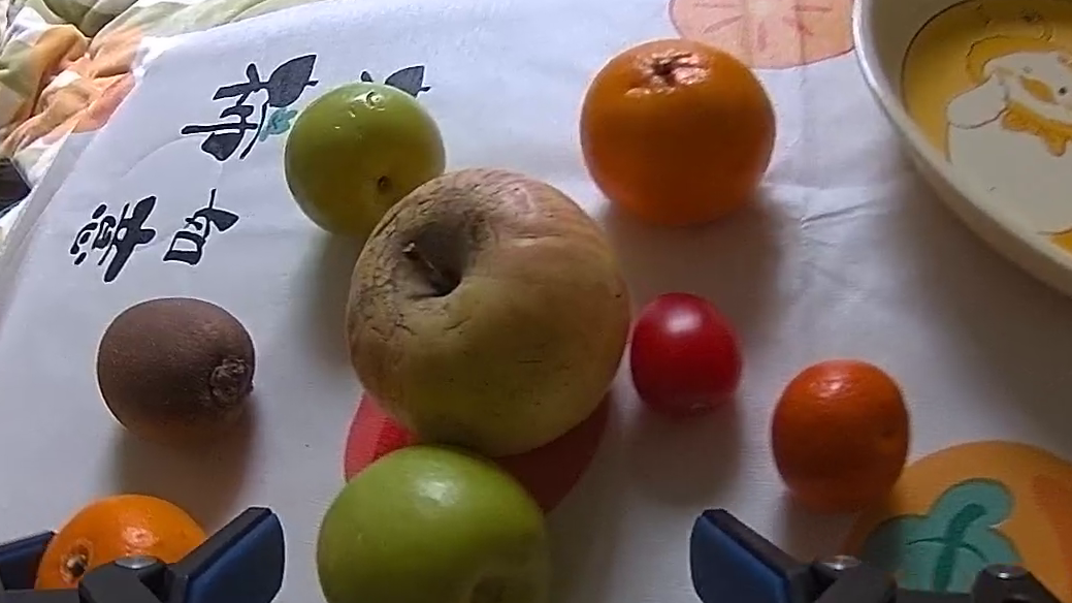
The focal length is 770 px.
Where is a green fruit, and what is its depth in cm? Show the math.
Location: (433, 568)
Edges: (317, 555), (547, 555)
Span in the image = 547 − 317 = 230 px
Real span ≈ 5.1 cm
Depth = focal length × real span ÷ span in the image = 770 × 5.1 ÷ 230 = 17.1 cm
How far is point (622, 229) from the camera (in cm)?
24.5
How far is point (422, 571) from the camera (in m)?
0.156
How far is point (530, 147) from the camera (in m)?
0.278
